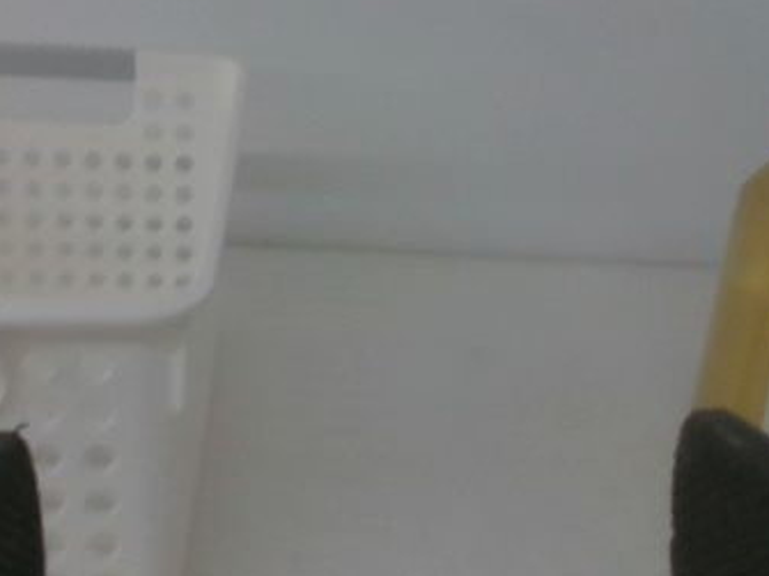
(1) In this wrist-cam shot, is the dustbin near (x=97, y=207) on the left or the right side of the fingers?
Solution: left
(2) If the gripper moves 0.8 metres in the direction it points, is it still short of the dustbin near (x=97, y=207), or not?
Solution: Nope
